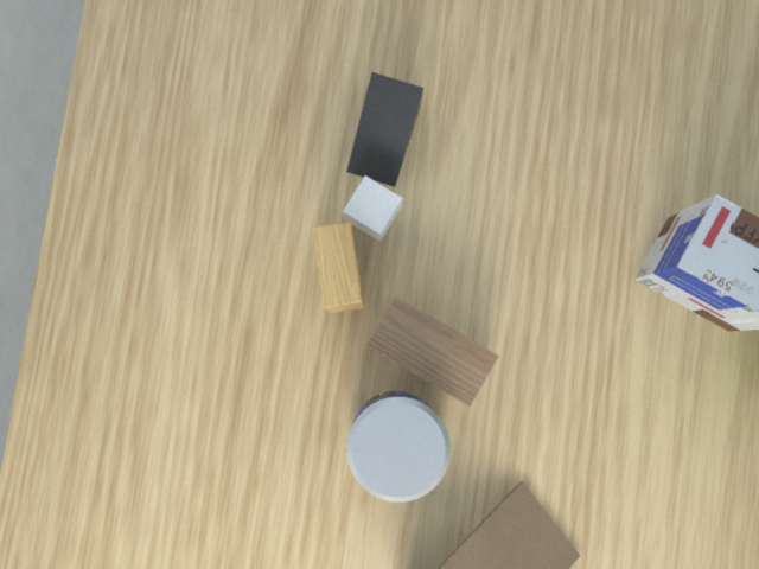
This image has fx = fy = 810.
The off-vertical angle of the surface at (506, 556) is 60°.
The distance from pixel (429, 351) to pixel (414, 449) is 3 in.
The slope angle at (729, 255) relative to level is 0°.
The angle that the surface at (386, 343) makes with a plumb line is 90°.
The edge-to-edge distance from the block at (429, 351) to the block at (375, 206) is 2 in.
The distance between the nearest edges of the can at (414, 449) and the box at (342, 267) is 3 in.
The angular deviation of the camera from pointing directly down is 5°.
